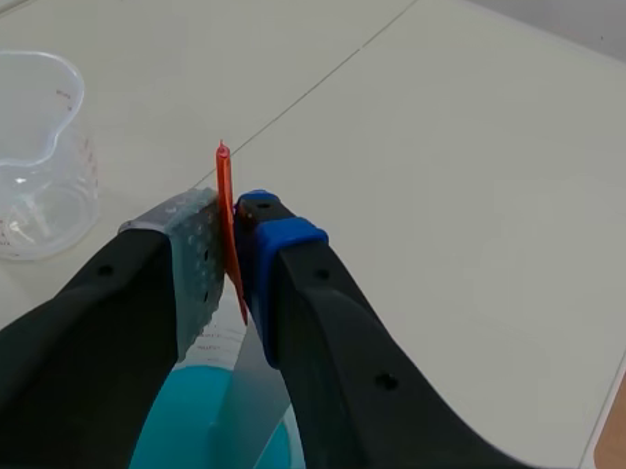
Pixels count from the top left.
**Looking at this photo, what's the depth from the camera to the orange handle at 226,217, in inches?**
4.8 inches

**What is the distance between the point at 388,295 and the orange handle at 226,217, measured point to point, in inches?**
7.9 inches

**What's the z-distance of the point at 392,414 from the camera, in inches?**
2.5 inches

